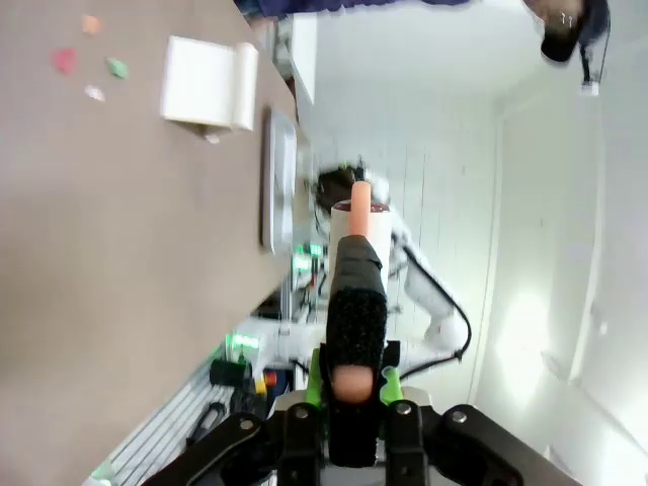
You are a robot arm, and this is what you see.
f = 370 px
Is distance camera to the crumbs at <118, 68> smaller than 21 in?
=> Yes
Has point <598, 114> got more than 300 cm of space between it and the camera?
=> No
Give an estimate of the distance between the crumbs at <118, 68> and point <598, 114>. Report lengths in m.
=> Approximately 2.61 m
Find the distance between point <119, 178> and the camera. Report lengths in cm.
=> Approximately 31 cm
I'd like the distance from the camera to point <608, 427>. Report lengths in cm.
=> Approximately 152 cm
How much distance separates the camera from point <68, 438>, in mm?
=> Approximately 224 mm
